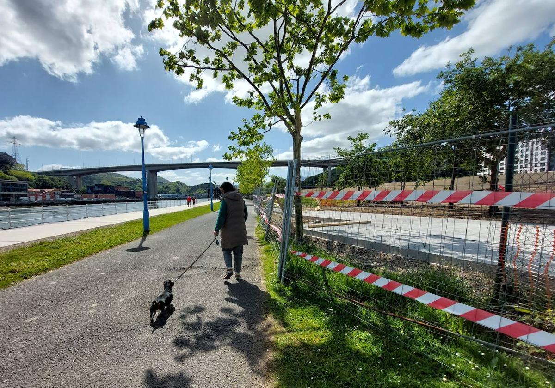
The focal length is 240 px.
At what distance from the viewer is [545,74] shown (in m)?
7.46

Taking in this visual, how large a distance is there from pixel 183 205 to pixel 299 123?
3750cm

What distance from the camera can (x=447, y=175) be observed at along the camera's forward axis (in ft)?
9.43

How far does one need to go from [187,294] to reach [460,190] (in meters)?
4.27

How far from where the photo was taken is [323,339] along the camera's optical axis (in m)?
2.65

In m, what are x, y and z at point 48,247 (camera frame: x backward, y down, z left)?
(-7.21, 1.63, 6.98)

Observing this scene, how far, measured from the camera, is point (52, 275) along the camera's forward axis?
4.89m

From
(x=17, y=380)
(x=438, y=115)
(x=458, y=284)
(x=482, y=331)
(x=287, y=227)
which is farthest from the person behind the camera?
(x=438, y=115)

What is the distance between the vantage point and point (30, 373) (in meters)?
2.23

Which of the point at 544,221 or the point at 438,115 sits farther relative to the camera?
the point at 438,115

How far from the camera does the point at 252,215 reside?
861 inches

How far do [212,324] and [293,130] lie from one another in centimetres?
507

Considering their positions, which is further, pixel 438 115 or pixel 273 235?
pixel 438 115

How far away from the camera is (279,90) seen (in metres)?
6.82

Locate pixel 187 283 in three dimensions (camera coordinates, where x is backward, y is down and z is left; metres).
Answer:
(-4.56, 1.74, 1.74)

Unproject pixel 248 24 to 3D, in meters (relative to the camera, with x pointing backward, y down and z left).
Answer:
(-6.27, -4.51, 0.77)

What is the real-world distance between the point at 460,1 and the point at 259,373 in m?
6.03

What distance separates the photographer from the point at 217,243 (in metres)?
4.89

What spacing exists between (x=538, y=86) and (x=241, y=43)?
31.3 ft

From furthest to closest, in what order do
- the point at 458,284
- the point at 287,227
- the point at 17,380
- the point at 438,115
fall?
the point at 438,115 → the point at 287,227 → the point at 458,284 → the point at 17,380

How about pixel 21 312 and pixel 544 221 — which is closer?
pixel 544 221

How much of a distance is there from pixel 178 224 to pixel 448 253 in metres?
13.1

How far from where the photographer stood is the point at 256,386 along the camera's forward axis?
206cm
